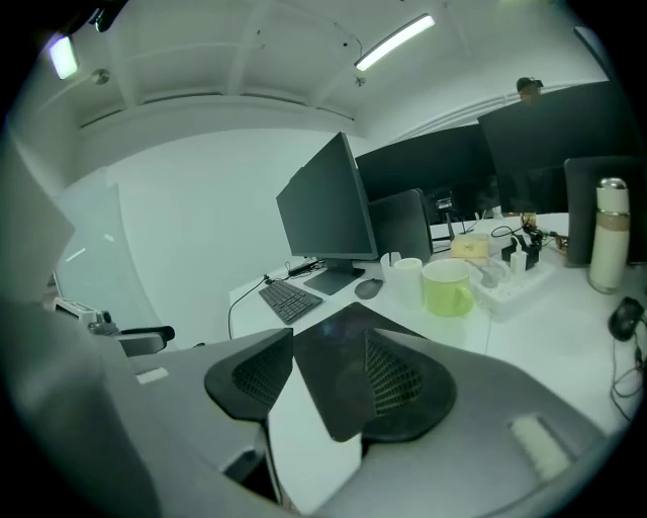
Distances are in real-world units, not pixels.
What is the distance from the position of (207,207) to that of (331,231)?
1.645 meters

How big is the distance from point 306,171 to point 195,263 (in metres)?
1.557

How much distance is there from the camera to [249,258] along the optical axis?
1.603m

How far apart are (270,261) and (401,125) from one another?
3.387 m

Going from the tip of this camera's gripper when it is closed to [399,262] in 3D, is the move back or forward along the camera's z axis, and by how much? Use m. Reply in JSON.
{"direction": "forward", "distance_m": 0.219}

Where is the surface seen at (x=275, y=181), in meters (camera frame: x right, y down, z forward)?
(-0.655, -0.960, 1.828)

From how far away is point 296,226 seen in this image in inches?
25.26

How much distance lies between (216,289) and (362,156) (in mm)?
1725

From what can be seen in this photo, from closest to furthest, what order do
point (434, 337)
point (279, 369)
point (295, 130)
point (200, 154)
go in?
point (279, 369), point (434, 337), point (200, 154), point (295, 130)

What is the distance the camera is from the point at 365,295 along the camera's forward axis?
0.398 metres

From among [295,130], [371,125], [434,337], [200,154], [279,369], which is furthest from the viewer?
[371,125]

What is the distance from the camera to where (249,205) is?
163.1 cm

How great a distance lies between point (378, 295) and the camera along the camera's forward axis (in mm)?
399

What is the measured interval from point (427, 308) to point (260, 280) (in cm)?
91.3

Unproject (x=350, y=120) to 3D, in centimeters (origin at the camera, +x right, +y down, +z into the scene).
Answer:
(59.0, -319.6, 291.1)

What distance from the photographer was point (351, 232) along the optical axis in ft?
1.270

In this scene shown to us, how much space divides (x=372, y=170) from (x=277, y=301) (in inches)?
25.71

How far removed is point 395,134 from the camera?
2413mm

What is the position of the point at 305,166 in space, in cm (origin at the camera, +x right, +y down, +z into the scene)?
(-6.3, -28.5, 44.9)

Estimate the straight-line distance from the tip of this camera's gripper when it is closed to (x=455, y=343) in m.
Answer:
0.246

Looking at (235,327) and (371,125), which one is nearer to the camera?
(235,327)

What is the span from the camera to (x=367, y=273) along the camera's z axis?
561 mm

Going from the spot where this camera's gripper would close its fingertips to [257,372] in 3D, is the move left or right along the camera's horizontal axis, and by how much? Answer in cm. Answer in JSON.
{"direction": "left", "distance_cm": 3.0}

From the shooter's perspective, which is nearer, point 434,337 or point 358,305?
point 434,337

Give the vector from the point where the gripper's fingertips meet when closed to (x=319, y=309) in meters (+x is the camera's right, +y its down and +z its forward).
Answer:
(-0.009, 0.107, 0.327)

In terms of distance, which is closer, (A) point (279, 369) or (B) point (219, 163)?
(A) point (279, 369)

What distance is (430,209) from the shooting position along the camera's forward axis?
546 millimetres
